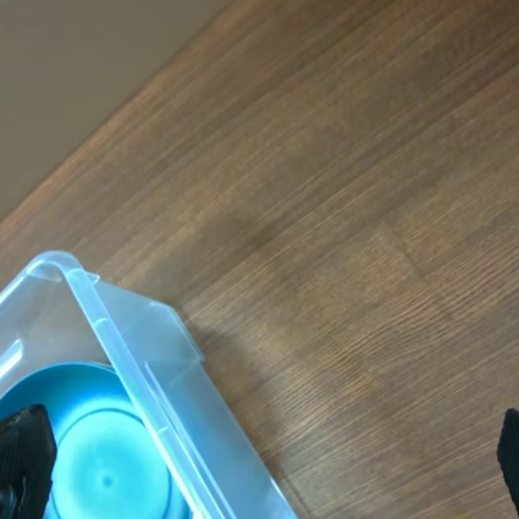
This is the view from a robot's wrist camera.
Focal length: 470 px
| the blue bowl located at (111, 476) offset left or right of the fingertips | Left 15 cm |
| fingertips to the blue bowl located at (111, 476) along approach axis | 20 cm |
| Camera frame vertical offset sign from the gripper axis for the blue bowl located at (111, 476) | Down |
